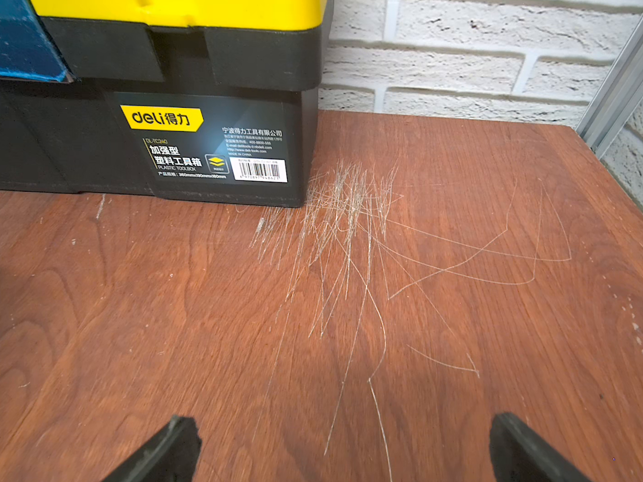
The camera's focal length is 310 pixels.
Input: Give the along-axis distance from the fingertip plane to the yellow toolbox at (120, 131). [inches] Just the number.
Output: 6.9
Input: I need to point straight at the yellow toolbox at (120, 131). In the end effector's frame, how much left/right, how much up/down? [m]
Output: 0.169 to the left; 0.066 up
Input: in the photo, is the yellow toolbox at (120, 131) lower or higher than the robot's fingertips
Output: higher
